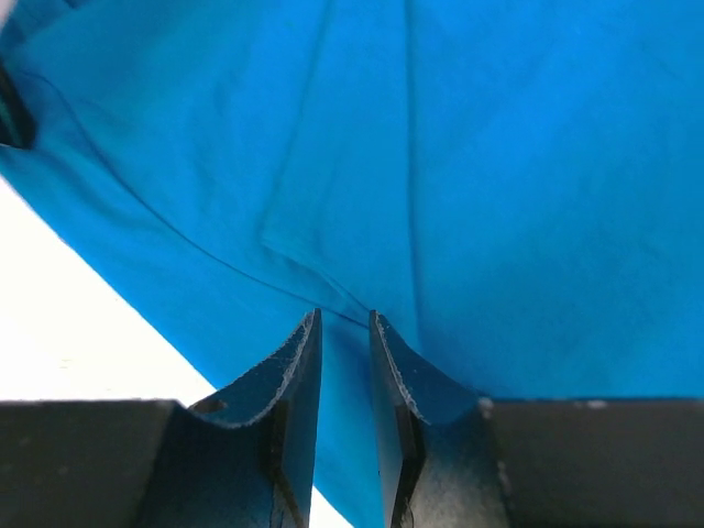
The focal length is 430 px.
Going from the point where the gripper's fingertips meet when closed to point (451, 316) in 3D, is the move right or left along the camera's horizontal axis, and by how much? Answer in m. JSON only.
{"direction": "right", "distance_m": 0.044}

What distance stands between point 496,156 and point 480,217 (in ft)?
0.088

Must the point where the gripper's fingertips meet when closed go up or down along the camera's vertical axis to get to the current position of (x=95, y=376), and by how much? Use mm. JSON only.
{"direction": "down", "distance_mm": 28}

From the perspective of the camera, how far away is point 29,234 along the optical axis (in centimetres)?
19.2

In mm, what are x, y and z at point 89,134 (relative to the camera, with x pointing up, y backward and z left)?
(57, -187, 114)

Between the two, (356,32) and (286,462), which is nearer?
(286,462)

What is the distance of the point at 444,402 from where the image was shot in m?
0.076

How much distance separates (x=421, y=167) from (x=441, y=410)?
0.421 ft

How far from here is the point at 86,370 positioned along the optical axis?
0.187 meters

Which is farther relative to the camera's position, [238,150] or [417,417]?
[238,150]

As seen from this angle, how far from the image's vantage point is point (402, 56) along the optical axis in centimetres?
18.3

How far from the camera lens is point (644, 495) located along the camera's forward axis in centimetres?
2.9

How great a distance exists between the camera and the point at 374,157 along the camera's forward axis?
182 millimetres

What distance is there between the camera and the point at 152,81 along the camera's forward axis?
18.6 cm

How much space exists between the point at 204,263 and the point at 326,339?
0.199 ft

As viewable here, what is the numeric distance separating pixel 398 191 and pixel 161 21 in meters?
0.127

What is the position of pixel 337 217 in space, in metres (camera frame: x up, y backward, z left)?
(0.020, -0.181, 0.005)

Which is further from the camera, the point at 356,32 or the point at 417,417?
the point at 356,32

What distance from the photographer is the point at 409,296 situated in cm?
17.8

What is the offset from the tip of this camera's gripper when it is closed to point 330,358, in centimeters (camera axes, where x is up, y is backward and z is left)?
(-1.7, -2.5, 0.6)

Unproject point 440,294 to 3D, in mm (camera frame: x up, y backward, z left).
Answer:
(-12, -178, -37)

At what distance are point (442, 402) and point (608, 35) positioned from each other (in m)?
0.186

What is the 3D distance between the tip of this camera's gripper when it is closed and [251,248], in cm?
5.7

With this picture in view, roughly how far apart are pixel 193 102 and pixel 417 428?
0.172 metres

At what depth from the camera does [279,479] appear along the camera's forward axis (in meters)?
0.075
